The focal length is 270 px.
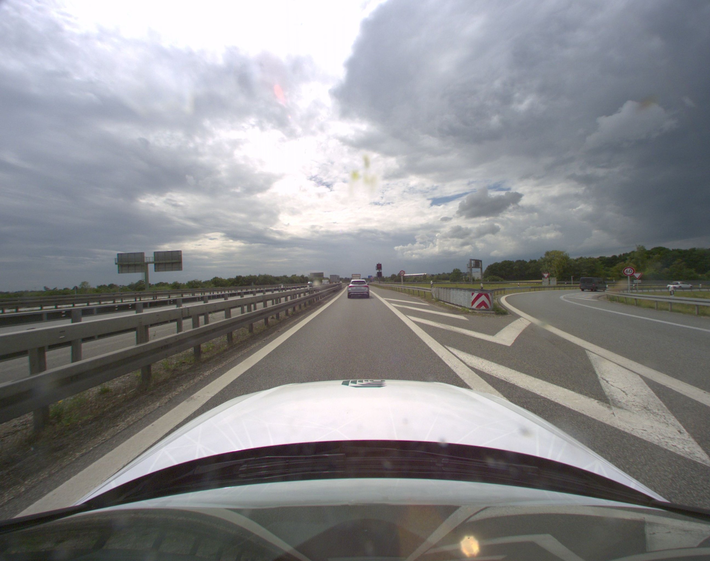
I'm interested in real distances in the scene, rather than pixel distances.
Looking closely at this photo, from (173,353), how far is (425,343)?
5070 millimetres

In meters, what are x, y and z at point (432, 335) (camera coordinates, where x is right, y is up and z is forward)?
(1.96, -1.51, 7.20)

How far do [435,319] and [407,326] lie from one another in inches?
76.1

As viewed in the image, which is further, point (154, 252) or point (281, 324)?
point (154, 252)

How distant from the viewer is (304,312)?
45.5 ft

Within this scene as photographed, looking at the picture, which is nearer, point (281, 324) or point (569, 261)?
point (281, 324)

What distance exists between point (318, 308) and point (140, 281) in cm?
5813

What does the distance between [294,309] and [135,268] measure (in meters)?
61.9

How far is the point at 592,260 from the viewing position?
73788 mm

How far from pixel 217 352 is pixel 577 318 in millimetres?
12882

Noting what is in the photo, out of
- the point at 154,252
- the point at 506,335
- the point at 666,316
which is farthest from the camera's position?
the point at 154,252

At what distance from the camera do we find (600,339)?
21.8 ft

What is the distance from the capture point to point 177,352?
4363mm

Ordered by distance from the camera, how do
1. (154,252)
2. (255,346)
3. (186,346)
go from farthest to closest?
(154,252)
(255,346)
(186,346)

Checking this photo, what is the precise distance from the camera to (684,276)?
69337mm

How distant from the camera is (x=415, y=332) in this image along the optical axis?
7.65 meters

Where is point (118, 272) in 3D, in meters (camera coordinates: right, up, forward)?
(-51.42, 1.34, 56.57)

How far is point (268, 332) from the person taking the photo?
27.7ft

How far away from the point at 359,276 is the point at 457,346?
61032mm

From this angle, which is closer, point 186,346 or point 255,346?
point 186,346

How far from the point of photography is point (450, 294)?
1557 cm

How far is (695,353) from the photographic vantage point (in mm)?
5429

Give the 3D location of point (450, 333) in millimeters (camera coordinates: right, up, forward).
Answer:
(2536, -1516, 7471)
